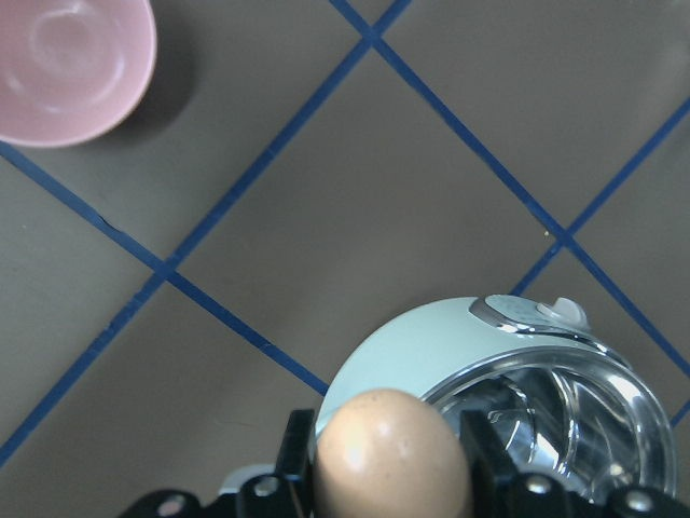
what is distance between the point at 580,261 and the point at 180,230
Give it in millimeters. Roughly 346 millimeters.
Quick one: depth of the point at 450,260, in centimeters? The point at 450,260 sits about 42.6 centimeters away.
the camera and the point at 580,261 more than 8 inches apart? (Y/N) Y
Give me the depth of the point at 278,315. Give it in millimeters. About 403 millimeters from the camera.
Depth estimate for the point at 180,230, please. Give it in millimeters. The depth is 376 millimeters.
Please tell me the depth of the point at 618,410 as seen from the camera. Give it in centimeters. Estimated at 35.3 centimeters.
